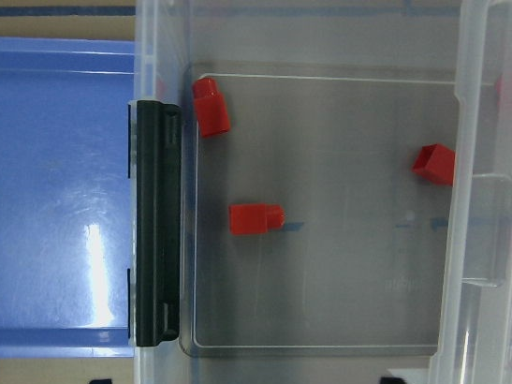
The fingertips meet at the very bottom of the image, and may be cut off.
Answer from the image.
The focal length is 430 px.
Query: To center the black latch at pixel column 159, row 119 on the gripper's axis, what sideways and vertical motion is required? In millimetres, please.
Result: 52 to the left, 118 up
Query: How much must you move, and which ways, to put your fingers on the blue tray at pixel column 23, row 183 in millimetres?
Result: 222 to the left, 72 up, 325 forward
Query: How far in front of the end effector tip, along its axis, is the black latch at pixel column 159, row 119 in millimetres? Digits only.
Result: 161
